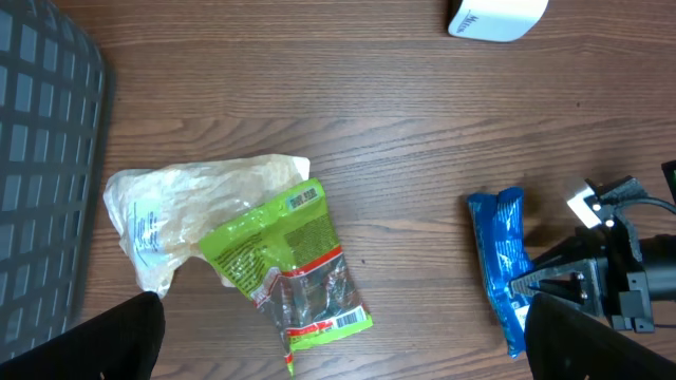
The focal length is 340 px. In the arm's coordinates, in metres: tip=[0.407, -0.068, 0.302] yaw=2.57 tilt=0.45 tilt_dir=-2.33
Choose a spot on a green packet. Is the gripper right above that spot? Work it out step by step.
Green packet: at (273, 249)
Where the gripper would land: (315, 217)
Gap right in the picture ≈ -0.046 m
Gap up in the picture ≈ -0.033 m
Picture right, in the arm's axes = (cos(yaw), sin(yaw)) = (cos(2.57), sin(2.57)) = (-0.841, 0.541)
Picture up, in the arm's axes = (-sin(yaw), cos(yaw)) = (-0.541, -0.841)
Move = gap right * picture right + gap up * picture up = -0.046 * (-0.841, 0.541) + (-0.033) * (-0.541, -0.841) = (0.057, 0.003) m
Target = tip + move = (0.407, -0.068) + (0.057, 0.003) = (0.464, -0.065) m
Length of the move = sqrt(0.057^2 + 0.003^2) = 0.057 m
Lined up (within 0.02 m)? 0.057 >= 0.02, so no
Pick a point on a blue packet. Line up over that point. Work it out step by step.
Blue packet: at (496, 210)
Where the gripper would land: (315, 217)
Gap right in the picture ≈ 0.189 m
Gap up in the picture ≈ 0.012 m
Picture right, in the arm's axes = (cos(yaw), sin(yaw)) = (cos(2.57), sin(2.57)) = (-0.841, 0.541)
Picture up, in the arm's axes = (-sin(yaw), cos(yaw)) = (-0.541, -0.841)
Move = gap right * picture right + gap up * picture up = 0.189 * (-0.841, 0.541) + 0.012 * (-0.541, -0.841) = (-0.165, 0.092) m
Target = tip + move = (0.407, -0.068) + (-0.165, 0.092) = (0.242, 0.024) m
Length of the move = sqrt((-0.165)^2 + 0.092^2) = 0.189 m
Lined up before moving (within 0.02 m)? 0.189 >= 0.02, so no
